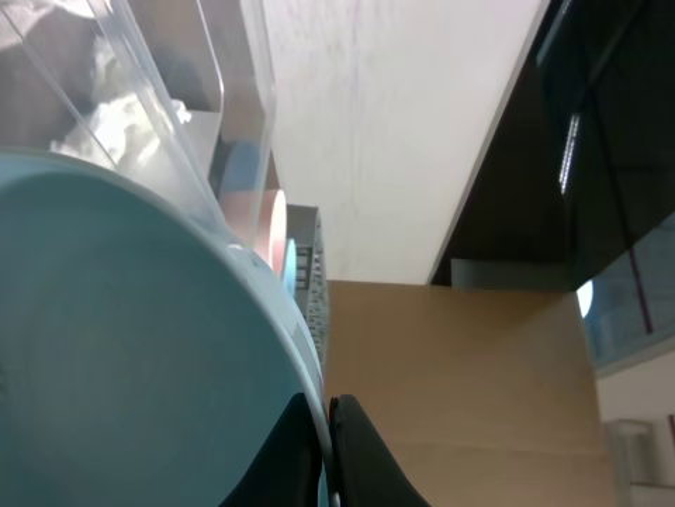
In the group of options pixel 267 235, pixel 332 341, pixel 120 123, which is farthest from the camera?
pixel 332 341

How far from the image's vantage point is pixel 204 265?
119 millimetres

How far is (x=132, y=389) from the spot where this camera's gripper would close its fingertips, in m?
0.071

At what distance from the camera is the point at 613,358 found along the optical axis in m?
2.856

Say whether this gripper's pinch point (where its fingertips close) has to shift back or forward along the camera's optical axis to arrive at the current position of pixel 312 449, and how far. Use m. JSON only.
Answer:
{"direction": "back", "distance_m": 0.024}

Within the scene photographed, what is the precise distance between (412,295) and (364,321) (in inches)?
6.08

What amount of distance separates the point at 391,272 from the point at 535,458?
56.6cm

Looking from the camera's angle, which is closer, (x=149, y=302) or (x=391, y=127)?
(x=149, y=302)

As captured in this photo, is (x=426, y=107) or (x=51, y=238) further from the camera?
(x=426, y=107)

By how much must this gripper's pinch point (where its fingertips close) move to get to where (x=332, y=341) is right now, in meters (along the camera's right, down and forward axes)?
(-0.009, 0.200, 1.126)

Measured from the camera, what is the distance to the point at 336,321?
124.5 centimetres

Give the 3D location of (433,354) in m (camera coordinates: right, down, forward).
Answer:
(0.251, 0.264, 1.211)

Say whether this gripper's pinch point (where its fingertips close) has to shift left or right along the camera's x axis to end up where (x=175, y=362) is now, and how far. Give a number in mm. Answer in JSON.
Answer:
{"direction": "left", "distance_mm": 43}

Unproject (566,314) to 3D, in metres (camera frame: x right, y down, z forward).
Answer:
(0.612, 0.164, 1.248)

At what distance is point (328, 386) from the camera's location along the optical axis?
3.849 feet

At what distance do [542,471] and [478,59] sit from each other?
3.150 ft

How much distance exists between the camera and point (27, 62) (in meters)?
0.199

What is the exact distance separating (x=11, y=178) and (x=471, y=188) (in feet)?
2.824

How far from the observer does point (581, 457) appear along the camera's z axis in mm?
1109

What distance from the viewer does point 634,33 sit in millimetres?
1157

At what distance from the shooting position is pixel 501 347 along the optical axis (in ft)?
3.998

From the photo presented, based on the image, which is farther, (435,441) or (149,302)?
(435,441)

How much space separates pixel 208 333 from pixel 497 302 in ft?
4.056

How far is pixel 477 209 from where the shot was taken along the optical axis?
1.313 m

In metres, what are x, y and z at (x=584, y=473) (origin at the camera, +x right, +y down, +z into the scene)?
(0.582, 0.520, 1.094)

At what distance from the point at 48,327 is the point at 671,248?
2.762 m

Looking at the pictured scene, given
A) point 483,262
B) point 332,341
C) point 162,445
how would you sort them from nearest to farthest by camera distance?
1. point 162,445
2. point 332,341
3. point 483,262
